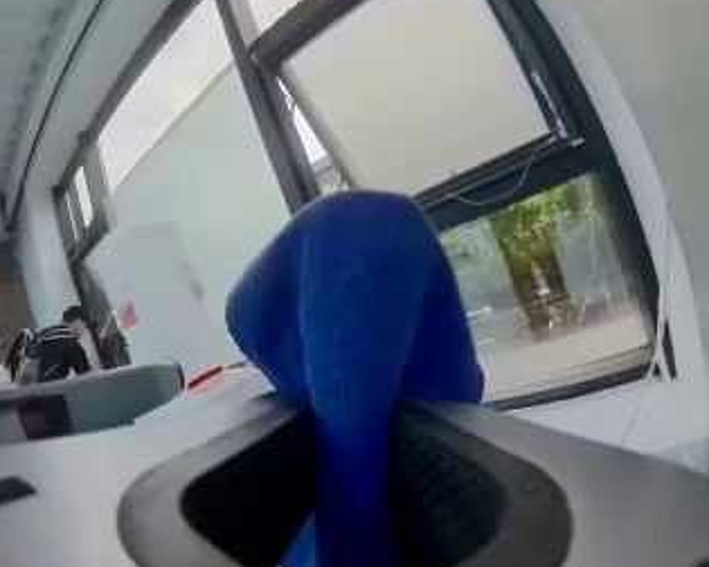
<question>Give me the depth of point (77, 190). Tell me briefly.</question>
<answer>That's 91.5 in.</answer>
<question>Give me the depth of point (102, 149). Tell me briefly.</question>
<answer>That's 77.9 in.</answer>
<question>Give me the depth of point (503, 421). Tell me briefly.</question>
<answer>That's 3.2 in.</answer>
<question>Give me the depth of point (282, 28). Tell me briefly.</question>
<answer>That's 40.0 in.</answer>
<question>Give me the depth of point (347, 77). Tell me briefly.</question>
<answer>That's 44.4 in.</answer>
<question>Give me the depth of point (235, 77). Tell me briefly.</question>
<answer>That's 49.3 in.</answer>
<question>what depth is point (246, 68) at
Tell me briefly.</question>
<answer>About 43.4 in.</answer>
<question>Report the point-to-point distance between point (246, 68) and point (77, 190). Tell me briefly.</question>
<answer>About 90.0 in, straight-line.</answer>
